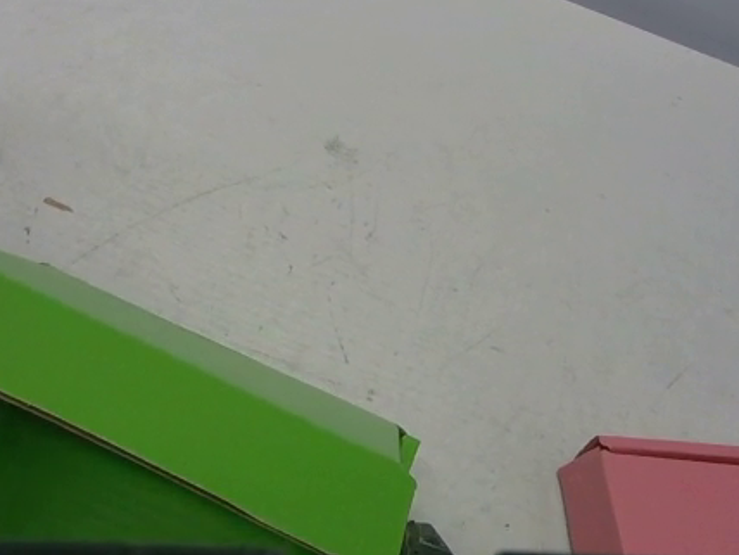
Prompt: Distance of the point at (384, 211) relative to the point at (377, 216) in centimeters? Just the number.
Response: 0.5

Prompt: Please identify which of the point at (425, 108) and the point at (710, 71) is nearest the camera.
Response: point at (425, 108)

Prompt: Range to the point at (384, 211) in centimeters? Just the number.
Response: 30.7

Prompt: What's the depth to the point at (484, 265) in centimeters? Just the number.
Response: 29.9

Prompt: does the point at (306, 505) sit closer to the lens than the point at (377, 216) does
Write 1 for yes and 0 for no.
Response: 1

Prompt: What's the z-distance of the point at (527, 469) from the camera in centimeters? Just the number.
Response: 23.7

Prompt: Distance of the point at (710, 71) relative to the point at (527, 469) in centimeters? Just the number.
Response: 36.2

